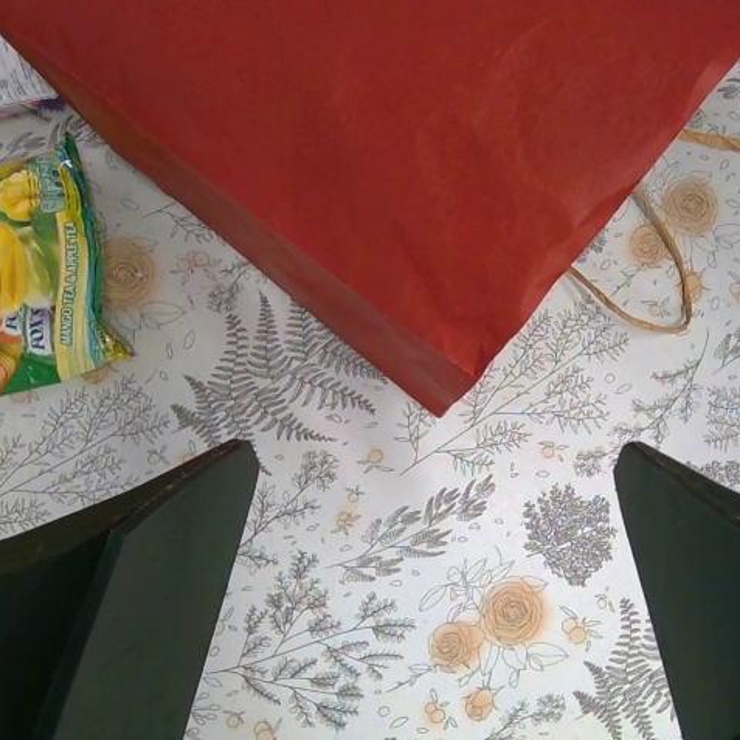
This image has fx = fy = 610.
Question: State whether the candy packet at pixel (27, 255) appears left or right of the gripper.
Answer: left

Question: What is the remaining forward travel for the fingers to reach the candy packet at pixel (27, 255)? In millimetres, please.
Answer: around 178 millimetres

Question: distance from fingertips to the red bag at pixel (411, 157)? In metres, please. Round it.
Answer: around 0.13 metres

